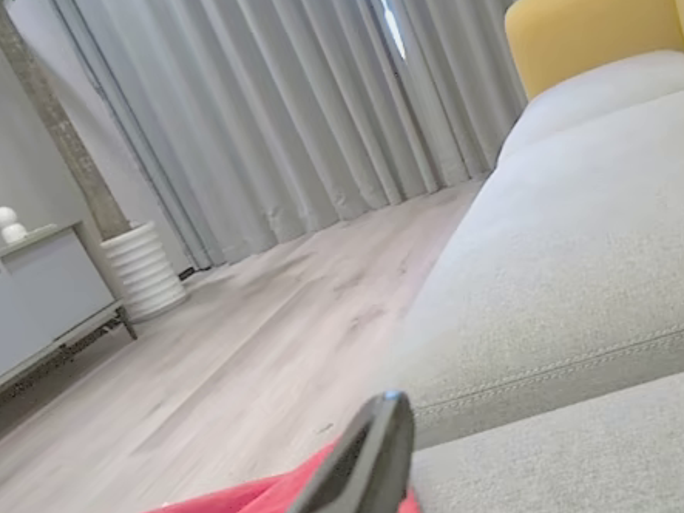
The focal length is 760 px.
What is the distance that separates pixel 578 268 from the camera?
2.146ft

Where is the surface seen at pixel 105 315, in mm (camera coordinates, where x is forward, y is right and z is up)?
(3114, -836, -232)

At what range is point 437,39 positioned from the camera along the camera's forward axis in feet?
11.82

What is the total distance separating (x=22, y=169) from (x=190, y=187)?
825 mm

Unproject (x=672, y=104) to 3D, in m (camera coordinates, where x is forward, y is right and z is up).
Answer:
(1.277, 0.566, 0.274)

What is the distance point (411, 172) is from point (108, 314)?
1.50 metres

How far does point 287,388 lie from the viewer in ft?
6.19

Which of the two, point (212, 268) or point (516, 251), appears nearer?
point (516, 251)

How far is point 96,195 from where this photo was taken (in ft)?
11.58

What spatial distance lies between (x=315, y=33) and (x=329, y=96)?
278 millimetres

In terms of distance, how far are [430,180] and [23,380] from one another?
6.192 ft

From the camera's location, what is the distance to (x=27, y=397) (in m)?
2.97

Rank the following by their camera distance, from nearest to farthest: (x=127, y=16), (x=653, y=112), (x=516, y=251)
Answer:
(x=516, y=251) → (x=653, y=112) → (x=127, y=16)

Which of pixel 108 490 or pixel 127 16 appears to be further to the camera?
pixel 127 16

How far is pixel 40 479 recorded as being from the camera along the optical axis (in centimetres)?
203.8

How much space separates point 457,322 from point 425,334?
3.5 centimetres

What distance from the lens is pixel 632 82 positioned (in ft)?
6.05

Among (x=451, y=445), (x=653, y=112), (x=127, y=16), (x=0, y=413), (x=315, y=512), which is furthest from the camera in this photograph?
(x=127, y=16)

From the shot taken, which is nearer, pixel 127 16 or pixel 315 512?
pixel 315 512

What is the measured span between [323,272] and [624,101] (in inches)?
62.96

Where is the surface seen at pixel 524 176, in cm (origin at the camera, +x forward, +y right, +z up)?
(115.6, 27.2, 12.4)

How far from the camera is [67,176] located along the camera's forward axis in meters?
3.75

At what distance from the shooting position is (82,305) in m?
3.04
